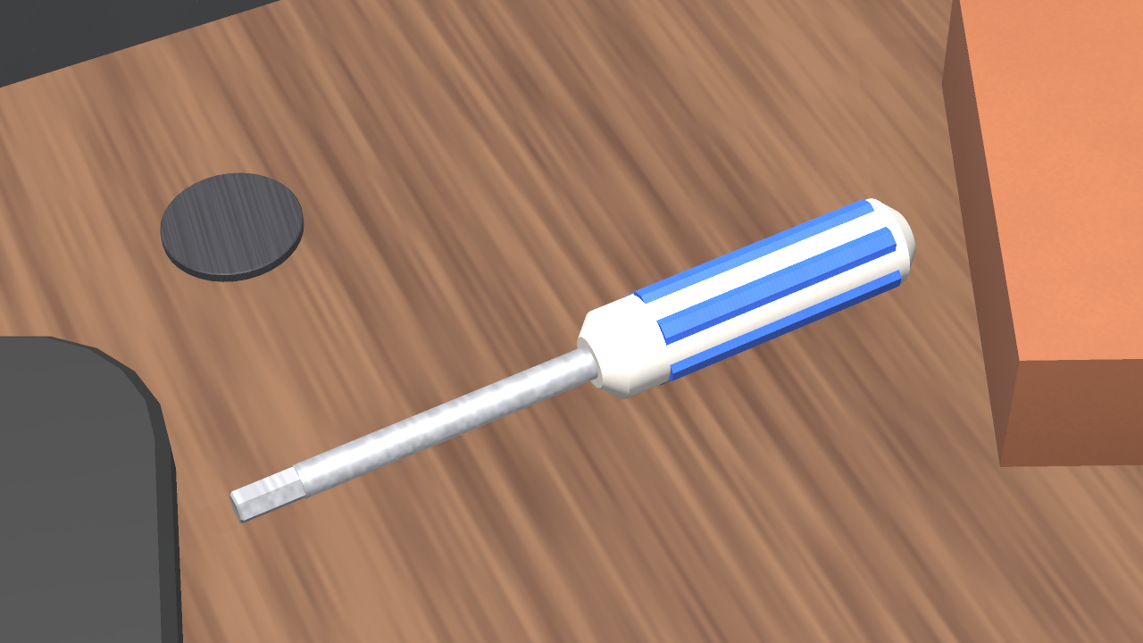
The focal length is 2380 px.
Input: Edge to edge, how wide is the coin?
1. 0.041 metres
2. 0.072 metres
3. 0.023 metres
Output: 3.
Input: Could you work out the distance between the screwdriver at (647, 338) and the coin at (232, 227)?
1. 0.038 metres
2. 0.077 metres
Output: 2.
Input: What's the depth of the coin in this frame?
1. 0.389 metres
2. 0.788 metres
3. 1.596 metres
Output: 1.
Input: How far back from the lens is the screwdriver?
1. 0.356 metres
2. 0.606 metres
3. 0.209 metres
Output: 1.
